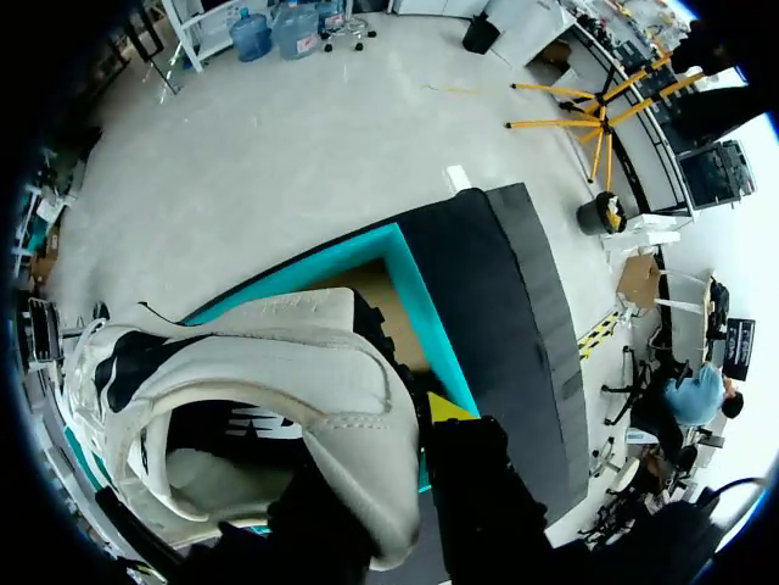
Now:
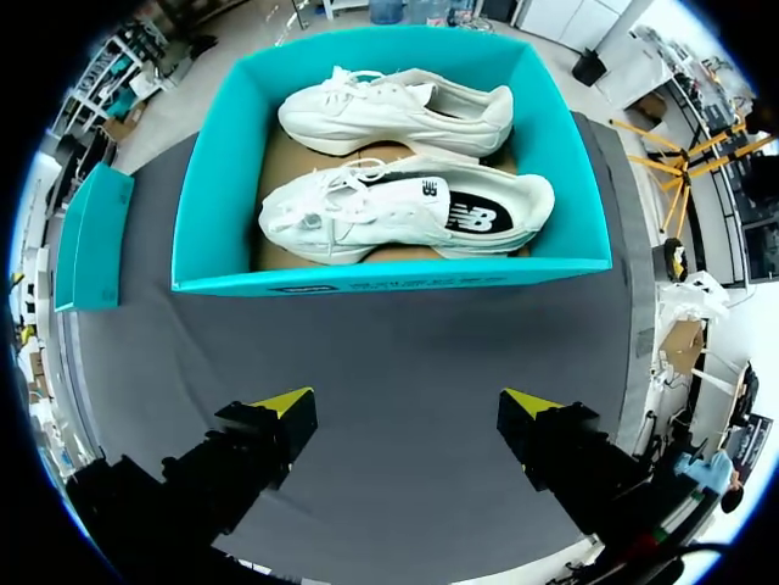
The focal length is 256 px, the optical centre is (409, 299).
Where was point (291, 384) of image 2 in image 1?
hidden
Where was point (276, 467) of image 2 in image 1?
on the gripper
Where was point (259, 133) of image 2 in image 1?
hidden
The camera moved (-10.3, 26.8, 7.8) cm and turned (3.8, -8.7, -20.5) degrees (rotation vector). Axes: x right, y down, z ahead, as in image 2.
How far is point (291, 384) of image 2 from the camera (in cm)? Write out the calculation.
In image 1: hidden, so can't triangulate
Depth ~ 28.5 cm
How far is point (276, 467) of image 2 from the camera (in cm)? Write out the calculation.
In image 1: it moves with the camera, so can't triangulate
Depth ~ 6.3 cm
